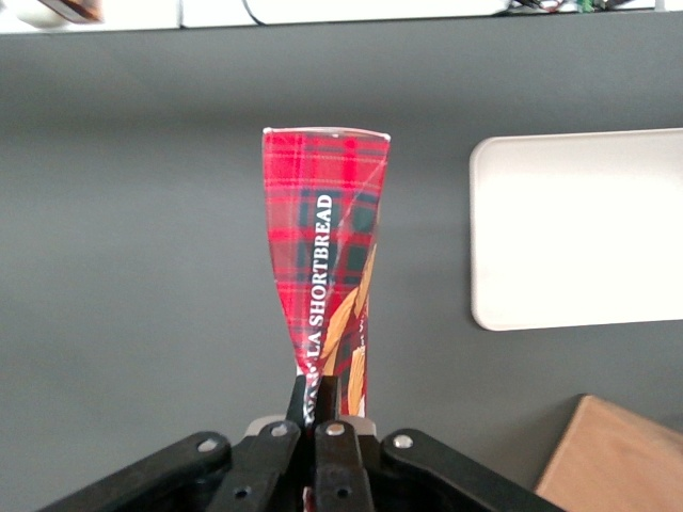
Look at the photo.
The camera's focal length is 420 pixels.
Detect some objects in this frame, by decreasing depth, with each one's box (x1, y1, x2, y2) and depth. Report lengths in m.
- white rectangular tray: [471, 129, 683, 331], 0.571 m
- brown wooden board: [536, 395, 683, 512], 0.520 m

